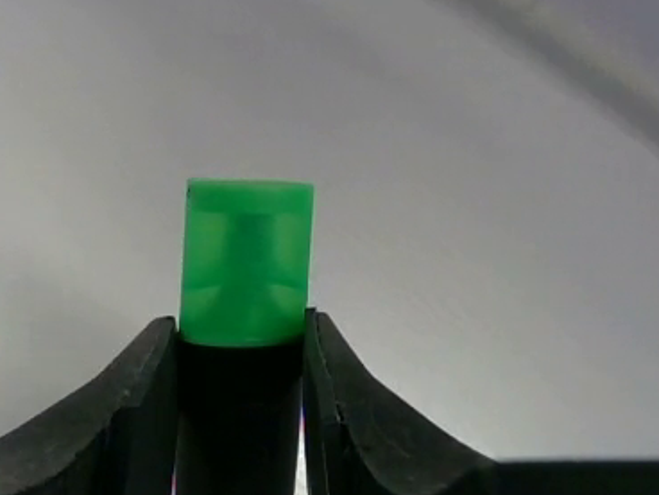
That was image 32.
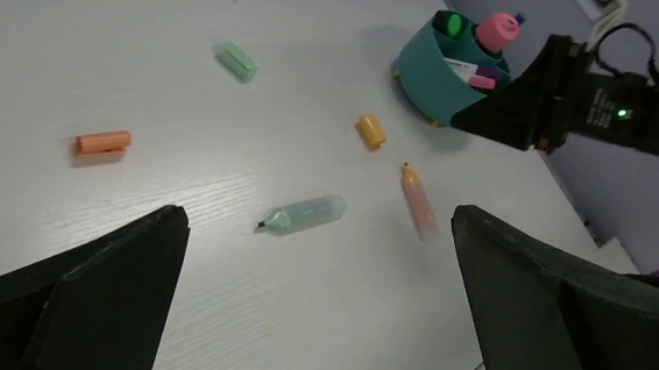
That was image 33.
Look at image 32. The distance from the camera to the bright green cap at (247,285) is 4.9 in.
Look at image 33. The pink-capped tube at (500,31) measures 2.1 in across.
